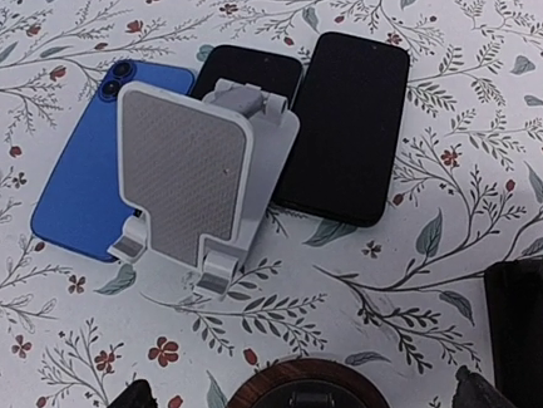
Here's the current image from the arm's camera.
Prompt: depth of point [110, 289]
Tell me briefly.
Response: About 23.7 cm from the camera.

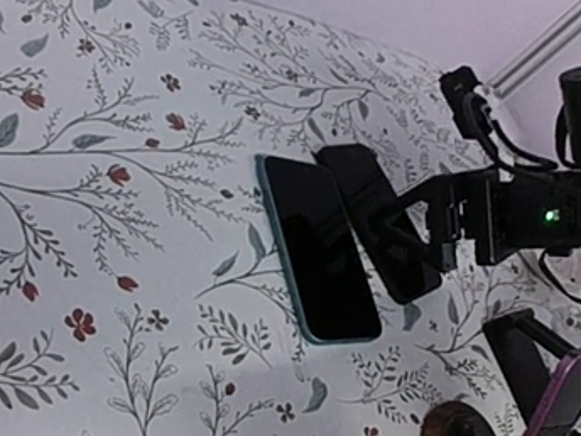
Prompt: depth of point [443, 234]
Tell me briefly.
Response: About 37.6 cm from the camera.

